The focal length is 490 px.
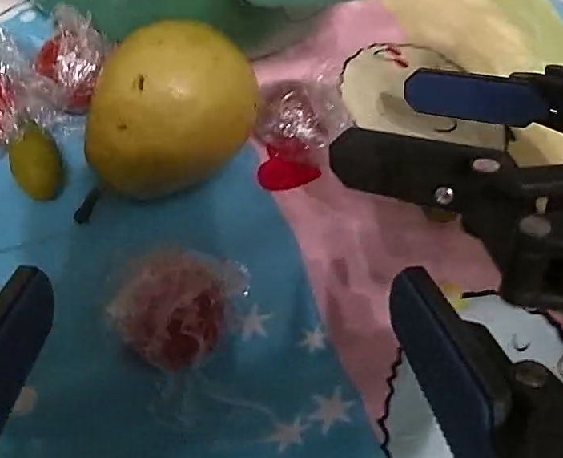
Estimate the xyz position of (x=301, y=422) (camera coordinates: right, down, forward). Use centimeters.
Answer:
(0.7, 6.0, 14.4)

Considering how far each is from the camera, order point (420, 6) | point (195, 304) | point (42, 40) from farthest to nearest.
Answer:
point (420, 6)
point (42, 40)
point (195, 304)

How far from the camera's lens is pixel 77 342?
0.136 metres

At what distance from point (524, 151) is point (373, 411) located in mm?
169

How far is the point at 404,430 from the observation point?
150 millimetres

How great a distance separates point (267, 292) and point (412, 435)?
2.76 inches

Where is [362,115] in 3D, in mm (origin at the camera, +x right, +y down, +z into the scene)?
(38, -51, 220)

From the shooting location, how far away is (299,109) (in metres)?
0.184

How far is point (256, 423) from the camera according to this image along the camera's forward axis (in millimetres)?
140

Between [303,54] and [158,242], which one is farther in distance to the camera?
[303,54]

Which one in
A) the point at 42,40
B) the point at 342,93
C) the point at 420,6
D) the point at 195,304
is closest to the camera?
the point at 195,304

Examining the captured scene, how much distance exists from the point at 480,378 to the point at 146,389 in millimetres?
95

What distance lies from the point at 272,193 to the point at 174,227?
0.041 metres

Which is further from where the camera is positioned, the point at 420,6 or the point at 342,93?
the point at 420,6

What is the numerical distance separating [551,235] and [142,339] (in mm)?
103

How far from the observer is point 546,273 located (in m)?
0.094

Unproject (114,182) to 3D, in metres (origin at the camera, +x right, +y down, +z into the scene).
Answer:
(-0.053, -0.014, 0.150)

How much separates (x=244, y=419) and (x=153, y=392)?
28 millimetres

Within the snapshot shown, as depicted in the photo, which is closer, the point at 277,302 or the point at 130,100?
the point at 130,100

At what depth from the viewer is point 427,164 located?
0.414ft

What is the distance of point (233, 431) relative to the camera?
13.7 centimetres

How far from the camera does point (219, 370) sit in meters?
0.146

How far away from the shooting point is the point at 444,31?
0.284 m
